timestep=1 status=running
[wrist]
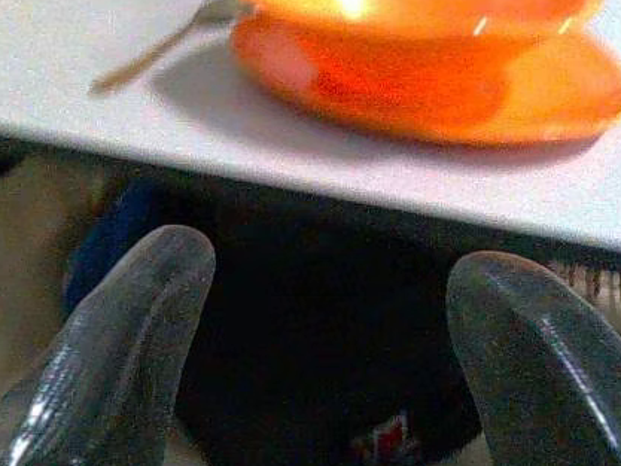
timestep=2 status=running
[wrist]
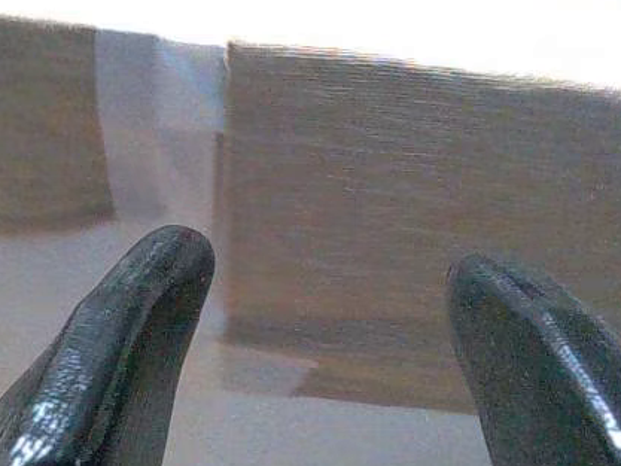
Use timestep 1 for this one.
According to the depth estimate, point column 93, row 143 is 28.9 centimeters from the camera.
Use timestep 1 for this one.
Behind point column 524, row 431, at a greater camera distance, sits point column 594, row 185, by 19.8 centimeters.
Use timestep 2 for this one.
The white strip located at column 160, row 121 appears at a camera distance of 22.4 centimeters.
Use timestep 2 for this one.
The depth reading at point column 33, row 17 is 20.6 centimeters.
